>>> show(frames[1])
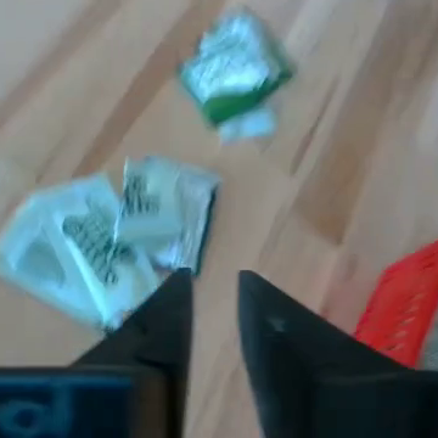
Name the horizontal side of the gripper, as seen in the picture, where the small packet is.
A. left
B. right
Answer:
B.
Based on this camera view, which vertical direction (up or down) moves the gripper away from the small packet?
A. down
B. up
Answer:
A.
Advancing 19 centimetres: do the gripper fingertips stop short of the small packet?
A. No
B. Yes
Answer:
A.
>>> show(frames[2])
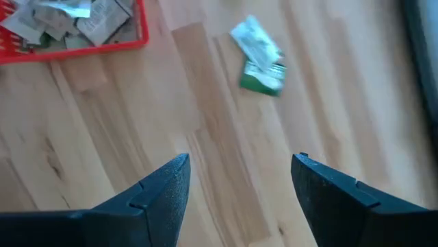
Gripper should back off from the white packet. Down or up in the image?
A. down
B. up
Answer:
A.
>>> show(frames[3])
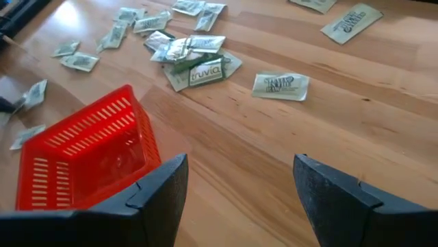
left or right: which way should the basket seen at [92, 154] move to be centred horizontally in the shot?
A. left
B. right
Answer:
B.
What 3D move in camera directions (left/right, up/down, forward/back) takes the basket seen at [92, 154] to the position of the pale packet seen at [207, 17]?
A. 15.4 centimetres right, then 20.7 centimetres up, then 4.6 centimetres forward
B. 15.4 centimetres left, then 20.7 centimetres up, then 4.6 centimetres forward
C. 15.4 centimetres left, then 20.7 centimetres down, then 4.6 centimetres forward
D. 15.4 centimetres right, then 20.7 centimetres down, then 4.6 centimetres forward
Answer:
A.
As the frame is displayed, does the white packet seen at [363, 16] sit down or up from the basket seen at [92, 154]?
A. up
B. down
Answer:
A.
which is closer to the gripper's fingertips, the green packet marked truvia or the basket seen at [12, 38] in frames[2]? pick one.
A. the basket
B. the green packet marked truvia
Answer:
B.
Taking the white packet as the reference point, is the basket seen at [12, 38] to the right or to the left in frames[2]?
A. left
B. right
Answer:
A.
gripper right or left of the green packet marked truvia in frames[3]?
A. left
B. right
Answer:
B.
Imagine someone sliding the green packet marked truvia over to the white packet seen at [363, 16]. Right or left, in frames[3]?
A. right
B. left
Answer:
A.
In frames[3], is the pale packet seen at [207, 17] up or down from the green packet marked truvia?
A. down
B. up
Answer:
B.
